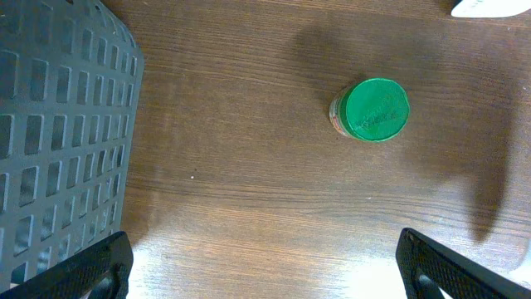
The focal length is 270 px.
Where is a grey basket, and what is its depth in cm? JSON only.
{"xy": [72, 59], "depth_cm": 20.9}
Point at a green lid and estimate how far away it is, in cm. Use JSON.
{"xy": [375, 105], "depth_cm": 27.7}
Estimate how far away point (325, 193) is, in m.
0.372
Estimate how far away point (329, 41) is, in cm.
35.2
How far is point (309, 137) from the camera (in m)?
0.365
